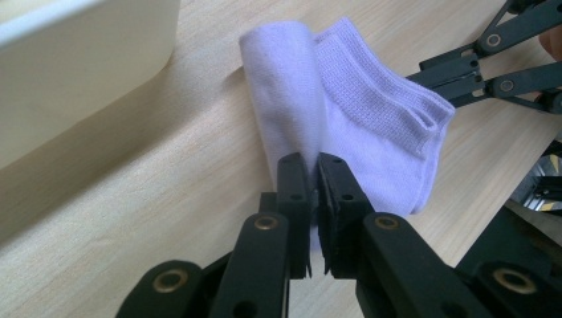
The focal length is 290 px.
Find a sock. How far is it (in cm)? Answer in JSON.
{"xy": [277, 44], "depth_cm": 8.7}
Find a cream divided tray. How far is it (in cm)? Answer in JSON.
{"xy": [86, 48], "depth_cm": 6.4}
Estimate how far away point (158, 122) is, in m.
0.12
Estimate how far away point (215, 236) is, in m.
0.13
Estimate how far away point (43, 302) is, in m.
0.11
